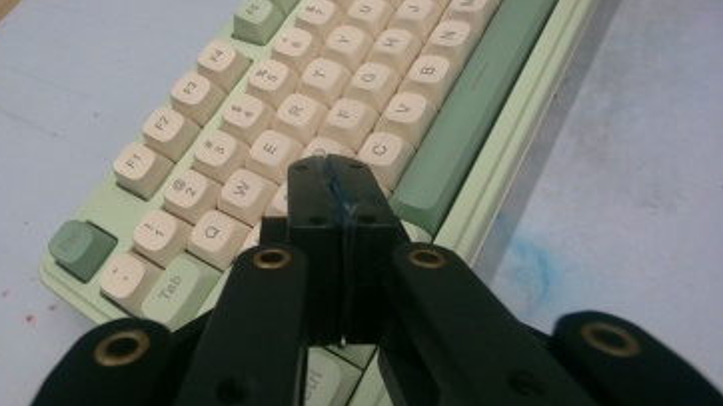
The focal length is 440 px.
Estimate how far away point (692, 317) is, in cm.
12.7
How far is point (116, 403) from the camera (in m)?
0.05
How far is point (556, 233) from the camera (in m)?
0.15
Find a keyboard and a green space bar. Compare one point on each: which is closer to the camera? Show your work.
Keyboard: pixel (394, 75), depth ≈ 16.4 cm
Green space bar: pixel (432, 179), depth ≈ 14.0 cm
Compare the depths: 14.0 < 16.4
Closer to the camera: green space bar
